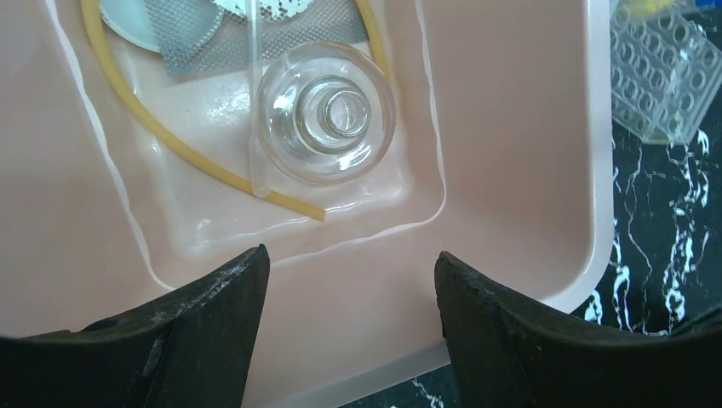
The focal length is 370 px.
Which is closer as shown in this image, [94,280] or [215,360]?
[215,360]

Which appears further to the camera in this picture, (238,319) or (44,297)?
(44,297)

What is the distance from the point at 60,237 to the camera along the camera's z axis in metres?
0.146

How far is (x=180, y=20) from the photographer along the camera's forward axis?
19.8 cm

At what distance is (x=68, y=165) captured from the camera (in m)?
0.160

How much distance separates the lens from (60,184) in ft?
0.501

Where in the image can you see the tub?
[511,170]

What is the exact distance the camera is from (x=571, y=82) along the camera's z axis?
132 mm

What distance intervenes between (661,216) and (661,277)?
2.66 inches

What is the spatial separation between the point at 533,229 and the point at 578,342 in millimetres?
122

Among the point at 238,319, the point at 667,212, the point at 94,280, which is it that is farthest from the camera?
the point at 667,212

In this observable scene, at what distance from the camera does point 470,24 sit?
0.571 feet

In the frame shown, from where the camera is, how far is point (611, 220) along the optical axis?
5.52 inches

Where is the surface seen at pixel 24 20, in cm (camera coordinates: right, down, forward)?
(-14.0, -7.9, 15.4)

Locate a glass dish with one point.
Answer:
(326, 114)

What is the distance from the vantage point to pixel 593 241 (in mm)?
139

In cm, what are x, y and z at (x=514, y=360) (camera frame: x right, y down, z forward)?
(3.1, 3.0, 7.2)

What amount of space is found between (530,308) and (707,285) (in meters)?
0.466

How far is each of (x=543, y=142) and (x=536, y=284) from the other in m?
0.058
